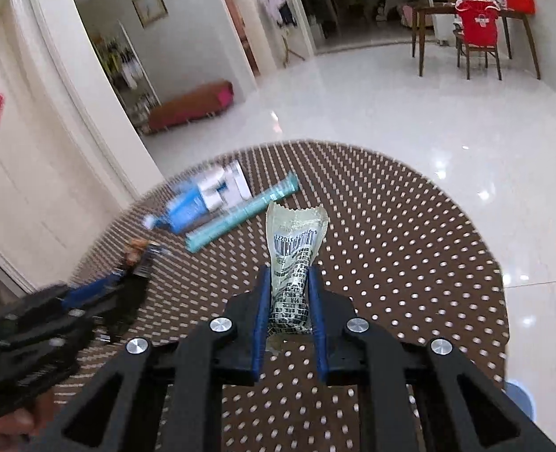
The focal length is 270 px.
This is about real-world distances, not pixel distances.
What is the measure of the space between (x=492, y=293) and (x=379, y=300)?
89 millimetres

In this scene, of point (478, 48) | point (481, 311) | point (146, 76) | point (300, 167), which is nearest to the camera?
point (481, 311)

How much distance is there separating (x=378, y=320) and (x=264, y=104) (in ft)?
9.607

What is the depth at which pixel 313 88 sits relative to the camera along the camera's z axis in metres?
2.666

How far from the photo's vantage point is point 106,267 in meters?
0.345

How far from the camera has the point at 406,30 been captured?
3514 millimetres

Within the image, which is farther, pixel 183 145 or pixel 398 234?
pixel 183 145

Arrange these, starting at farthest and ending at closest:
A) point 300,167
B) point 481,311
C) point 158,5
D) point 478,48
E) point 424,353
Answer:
point 158,5 > point 478,48 > point 300,167 > point 481,311 > point 424,353

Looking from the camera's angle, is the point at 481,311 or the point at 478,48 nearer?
the point at 481,311

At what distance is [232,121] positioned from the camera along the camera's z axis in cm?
270.1

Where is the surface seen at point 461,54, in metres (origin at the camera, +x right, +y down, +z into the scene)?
(2.231, -2.040, 2.294)

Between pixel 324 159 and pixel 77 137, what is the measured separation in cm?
171.7

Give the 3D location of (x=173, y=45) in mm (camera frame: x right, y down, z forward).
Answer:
(-1352, -2227, 2718)

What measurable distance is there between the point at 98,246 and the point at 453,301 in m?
0.492

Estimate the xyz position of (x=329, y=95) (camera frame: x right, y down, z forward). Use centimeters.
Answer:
(48.1, -123.0, 237.4)

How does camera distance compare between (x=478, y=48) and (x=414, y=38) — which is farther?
(x=414, y=38)

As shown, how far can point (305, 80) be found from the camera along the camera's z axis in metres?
2.985

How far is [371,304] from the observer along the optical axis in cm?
19.0

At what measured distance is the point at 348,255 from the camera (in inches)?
8.93

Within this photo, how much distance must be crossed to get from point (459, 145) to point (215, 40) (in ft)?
9.290

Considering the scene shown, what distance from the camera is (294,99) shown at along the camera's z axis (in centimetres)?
257.1

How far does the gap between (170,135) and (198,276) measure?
11.165 ft

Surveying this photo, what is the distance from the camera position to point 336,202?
275 millimetres
